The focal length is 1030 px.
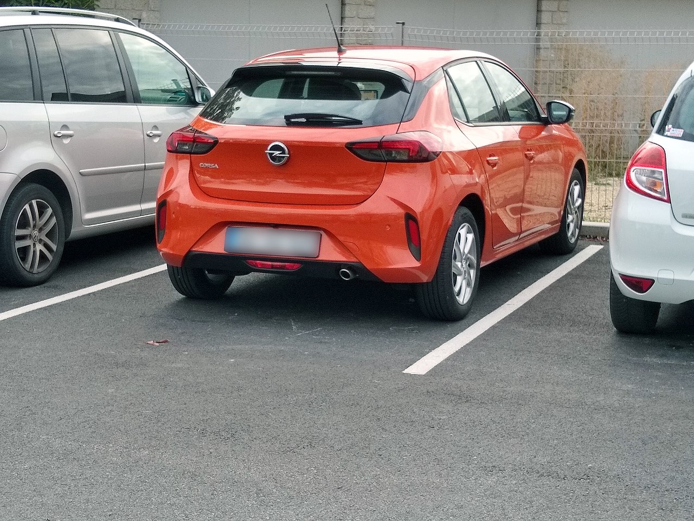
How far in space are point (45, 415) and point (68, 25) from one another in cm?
393

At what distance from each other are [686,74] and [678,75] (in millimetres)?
5442

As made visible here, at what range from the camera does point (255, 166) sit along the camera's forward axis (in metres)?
5.75

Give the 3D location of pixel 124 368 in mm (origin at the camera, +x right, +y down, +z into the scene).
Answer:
(-1097, 533, 5066)

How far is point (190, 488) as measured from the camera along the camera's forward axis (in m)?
3.62

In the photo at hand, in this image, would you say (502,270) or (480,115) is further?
(502,270)

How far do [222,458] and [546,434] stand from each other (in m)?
1.31

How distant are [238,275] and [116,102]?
5.40 ft

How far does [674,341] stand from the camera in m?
5.69

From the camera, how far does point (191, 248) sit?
5.91 m

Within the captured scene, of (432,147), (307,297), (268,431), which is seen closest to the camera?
(268,431)

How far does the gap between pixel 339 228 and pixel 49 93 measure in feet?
8.71

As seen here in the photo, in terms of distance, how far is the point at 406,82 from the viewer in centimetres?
585

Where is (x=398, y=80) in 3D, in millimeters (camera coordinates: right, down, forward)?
(291, -1022, 5844)

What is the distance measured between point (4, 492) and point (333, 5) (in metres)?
15.7

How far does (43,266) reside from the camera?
280 inches

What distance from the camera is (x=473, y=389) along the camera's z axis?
4777 mm

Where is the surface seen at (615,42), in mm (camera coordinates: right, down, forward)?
(2915, -2372, 11172)

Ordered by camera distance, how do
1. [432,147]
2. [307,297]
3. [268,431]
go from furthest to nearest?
[307,297] > [432,147] > [268,431]

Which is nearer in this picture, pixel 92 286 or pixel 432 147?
pixel 432 147

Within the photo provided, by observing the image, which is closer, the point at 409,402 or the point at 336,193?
the point at 409,402

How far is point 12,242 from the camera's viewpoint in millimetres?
6734

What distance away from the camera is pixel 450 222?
5801 millimetres
